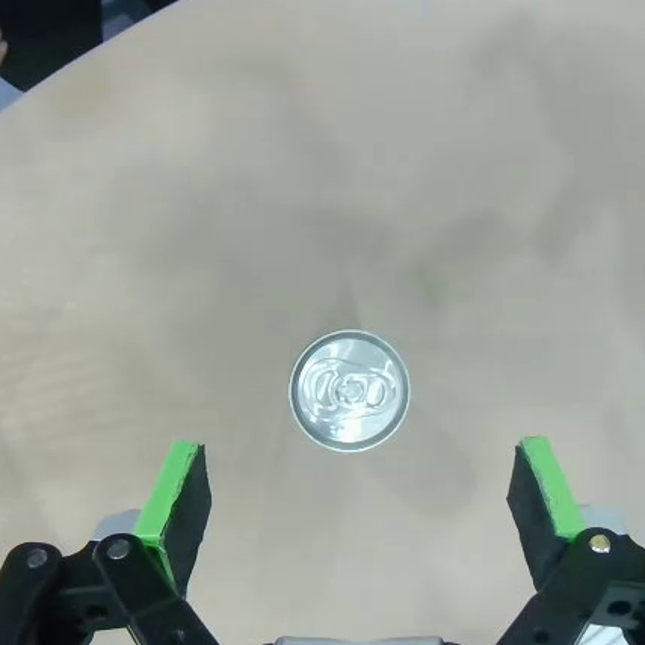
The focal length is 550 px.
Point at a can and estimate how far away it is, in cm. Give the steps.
Location: (348, 381)
Opposite edges: (348, 330), (348, 450)
Apparent size = 450 - 330 = 120 px
Actual size ≈ 5.2 cm
Distance from the camera = focal length * actual size / apparent size = 550 * 5.2 / 120 = 23.8 cm
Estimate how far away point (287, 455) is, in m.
0.35
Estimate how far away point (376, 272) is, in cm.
36.6
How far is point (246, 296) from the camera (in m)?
0.36
